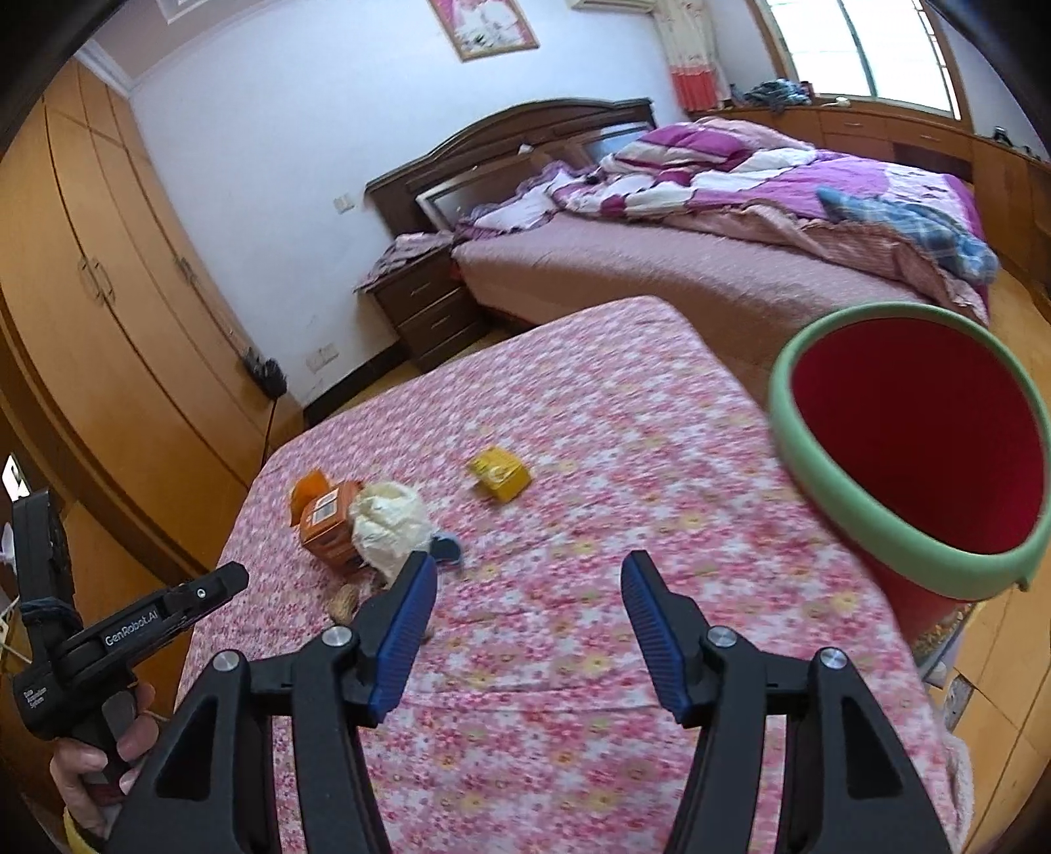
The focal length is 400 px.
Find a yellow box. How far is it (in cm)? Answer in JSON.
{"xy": [501, 472], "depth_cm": 26.6}
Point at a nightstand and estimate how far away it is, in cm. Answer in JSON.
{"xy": [432, 313], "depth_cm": 177.4}
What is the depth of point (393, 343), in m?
2.055
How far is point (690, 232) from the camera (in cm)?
84.6
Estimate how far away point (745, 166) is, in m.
1.042
